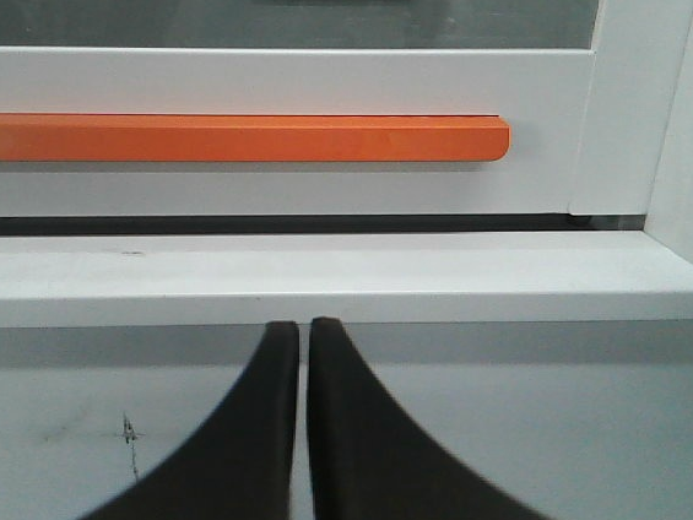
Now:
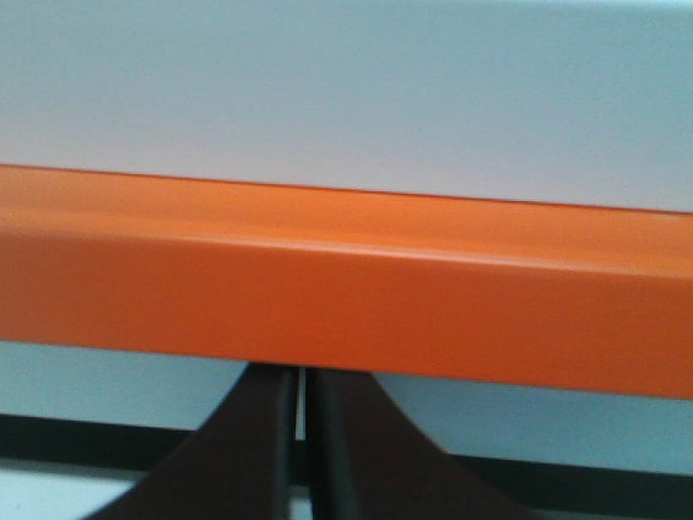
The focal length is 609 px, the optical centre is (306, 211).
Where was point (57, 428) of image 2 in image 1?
[126, 222]
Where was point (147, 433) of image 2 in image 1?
[166, 219]
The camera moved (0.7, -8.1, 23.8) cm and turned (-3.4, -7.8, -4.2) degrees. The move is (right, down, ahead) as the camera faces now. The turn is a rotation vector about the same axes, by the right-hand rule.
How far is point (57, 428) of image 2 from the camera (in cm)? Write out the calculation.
In image 1: (126, 222)
Lens distortion: small
Corrected for the turn = (126, 222) rotated by (3.4, 7.8, 4.2) degrees = (214, 176)
Disparity in y = 176 - 428 = -252 px
Pixels from centre = 176 - 211 = -35 px
Depth = (focal length * move down - pixels from centre * move ahead) / disparity = (609 * (-8.1) - (-35) * 23.8) / (-252) = (-4932.9 - (-833)) / (-252) = -4099.9 / (-252) = 16.3 cm
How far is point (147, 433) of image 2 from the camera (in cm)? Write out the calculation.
In image 1: (166, 219)
Lens distortion: small
Corrected for the turn = (166, 219) rotated by (3.4, 7.8, 4.2) degrees = (252, 176)
Disparity in y = 176 - 433 = -257 px
Pixels from centre = 176 - 211 = -35 px
Depth = (focal length * move down - pixels from centre * move ahead) / disparity = (609 * (-8.1) - (-35) * 23.8) / (-257) = (-4932.9 - (-833)) / (-257) = -4099.9 / (-257) = 16.0 cm
